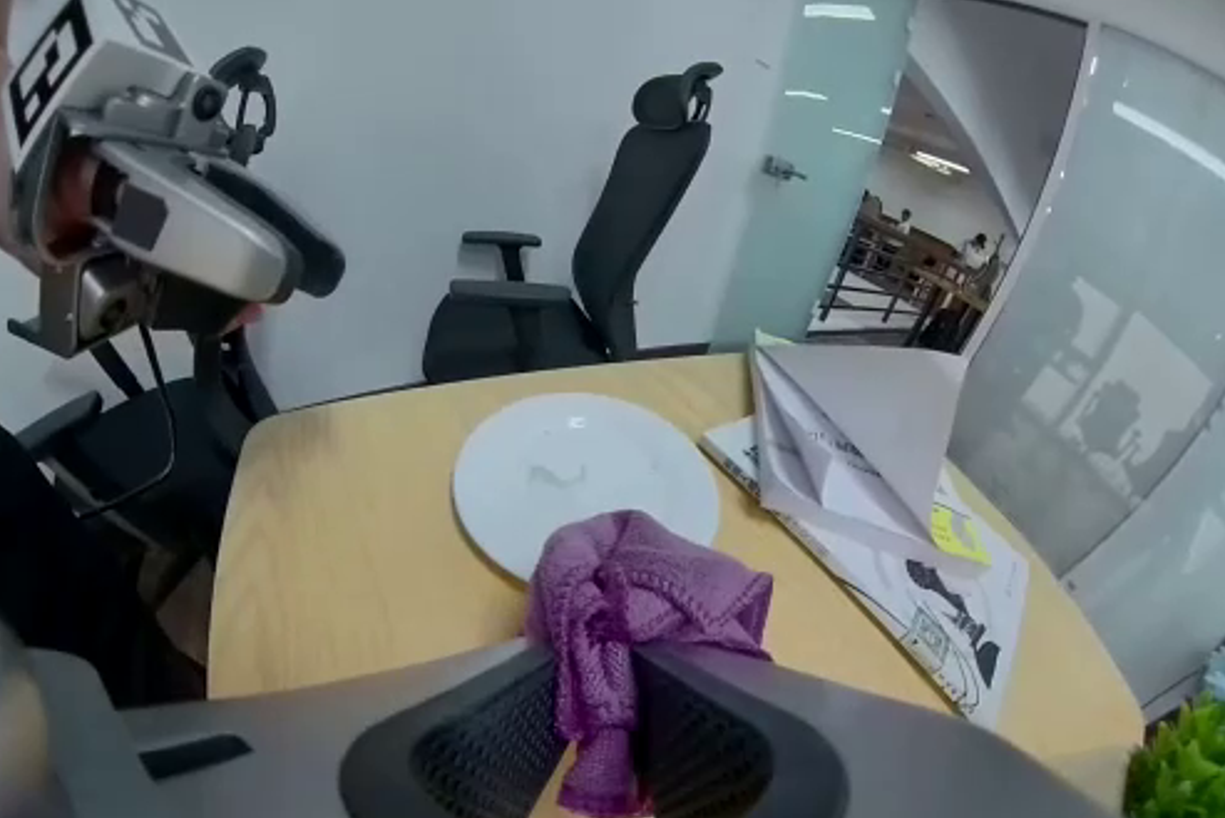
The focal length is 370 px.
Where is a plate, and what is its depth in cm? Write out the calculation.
Location: (550, 461)
Edge pixels: (455, 504), (698, 454)
Size in pixels = √((698 - 455)² + (504 - 454)²) = 248 px
Real size ≈ 15.1 cm
Distance from the camera = focal length · real size / size in pixels = 370 · 15.1 / 248 = 22.5 cm
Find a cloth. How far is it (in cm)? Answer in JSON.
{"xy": [617, 580], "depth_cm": 10.7}
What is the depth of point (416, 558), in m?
0.17
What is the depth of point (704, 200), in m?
1.27
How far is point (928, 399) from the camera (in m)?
0.19
